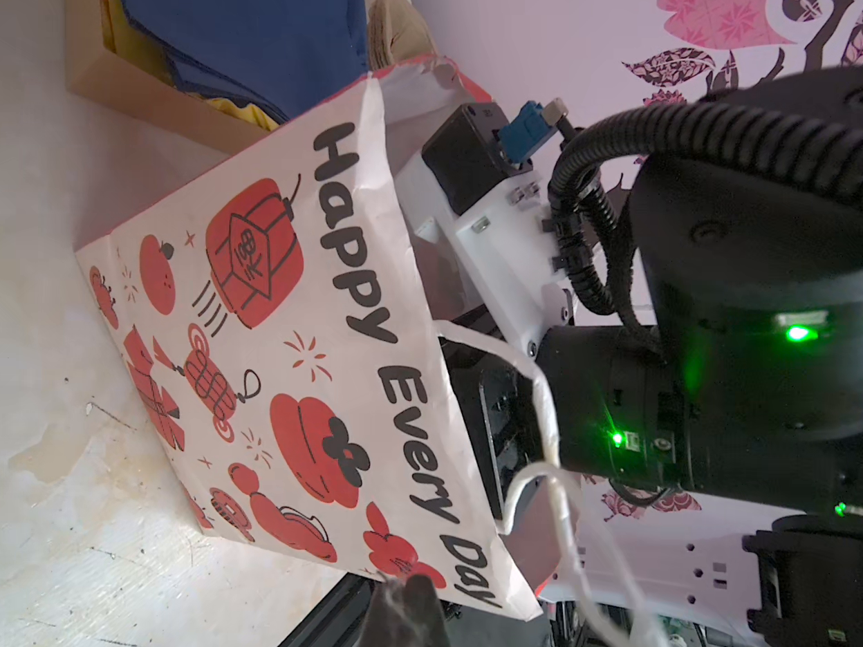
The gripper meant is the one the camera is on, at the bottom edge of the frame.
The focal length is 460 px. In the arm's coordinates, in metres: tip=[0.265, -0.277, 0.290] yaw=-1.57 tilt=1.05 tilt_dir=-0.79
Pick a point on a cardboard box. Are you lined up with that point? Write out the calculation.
Cardboard box: pixel (104, 77)
Going straight down, the gripper lands at: (10, 503)
Offset right in the picture ≈ 0.007 m
Offset up in the picture ≈ 0.242 m
Picture right, in the arm's axes = (cos(yaw), sin(yaw)) = (cos(-1.57), sin(-1.57)) = (0.001, -1.000)
Picture up, in the arm's axes = (-sin(yaw), cos(yaw)) = (1.000, 0.001)
Move = offset right × picture right + offset up × picture up = 0.007 × (0.001, -1.000) + 0.242 × (1.000, 0.001) = (0.242, -0.007) m
Target = tip + move = (0.265, -0.277) + (0.242, -0.007) = (0.507, -0.284) m
Length of the move = √(0.242² + (-0.007)²) = 0.242 m
Lined up (within 0.02 m)? 0.242 ≥ 0.02, so no
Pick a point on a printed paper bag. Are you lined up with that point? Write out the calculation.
Printed paper bag: pixel (261, 292)
Going straight down, the gripper lands at: (10, 503)
Offset right in the picture ≈ 0.025 m
Offset up in the picture ≈ 0.086 m
Picture right, in the arm's axes = (cos(yaw), sin(yaw)) = (cos(-1.57), sin(-1.57)) = (0.001, -1.000)
Picture up, in the arm's axes = (-sin(yaw), cos(yaw)) = (1.000, 0.001)
Move = offset right × picture right + offset up × picture up = 0.025 × (0.001, -1.000) + 0.086 × (1.000, 0.001) = (0.086, -0.025) m
Target = tip + move = (0.265, -0.277) + (0.086, -0.025) = (0.351, -0.302) m
Length of the move = √(0.086² + (-0.025)²) = 0.090 m
Lined up (within 0.02 m)? 0.090 ≥ 0.02, so no
